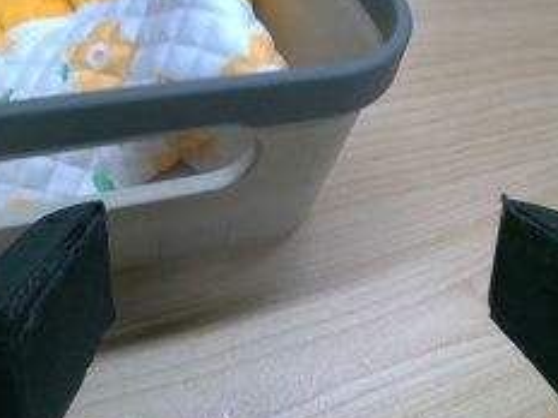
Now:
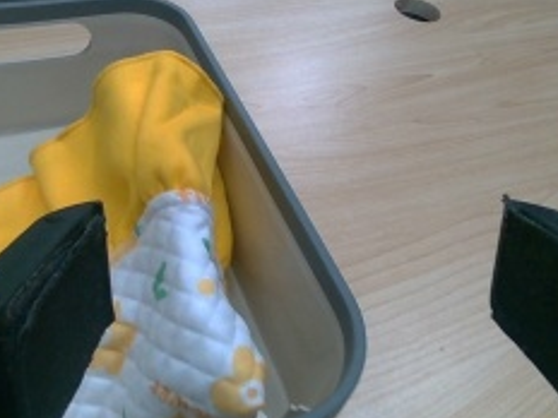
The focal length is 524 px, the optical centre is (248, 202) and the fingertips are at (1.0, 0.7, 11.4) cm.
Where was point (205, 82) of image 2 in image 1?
out of view
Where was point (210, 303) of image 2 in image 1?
out of view
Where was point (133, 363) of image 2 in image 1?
[133, 81]
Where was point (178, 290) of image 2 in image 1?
out of view
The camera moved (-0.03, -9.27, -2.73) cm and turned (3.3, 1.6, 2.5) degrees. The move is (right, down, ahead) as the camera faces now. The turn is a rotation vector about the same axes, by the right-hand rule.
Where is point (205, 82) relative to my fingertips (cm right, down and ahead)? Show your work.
In image 1: out of view, so can't triangulate
Estimated depth ~ 25.3 cm
Right of the camera = (x - centre x) * depth / focal length = (205 - 248) * 25.3 / 524 = -2.1 cm
Down from the camera = (y - centre y) * depth / focal length = (82 - 202) * 25.3 / 524 = -5.8 cm
Offset = (right, down, depth) - fingertips = (-2.1, -5.8, 25.3) - (1.0, 0.7, 11.4) = (-3.1, -6.5, 13.9) cm
Between the fingers? no
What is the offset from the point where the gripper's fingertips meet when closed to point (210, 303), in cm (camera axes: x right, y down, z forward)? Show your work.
In image 1: out of view, so can't triangulate
Estimated depth ~ 18.8 cm
Right of the camera = (x - centre x) * depth / focal length = (210 - 248) * 18.8 / 524 = -1.4 cm
Down from the camera = (y - centre y) * depth / focal length = (303 - 202) * 18.8 / 524 = 3.6 cm
Offset = (right, down, depth) - fingertips = (-1.4, 3.6, 18.8) - (1.0, 0.7, 11.4) = (-2.4, 2.9, 7.4) cm
Between the fingers? no
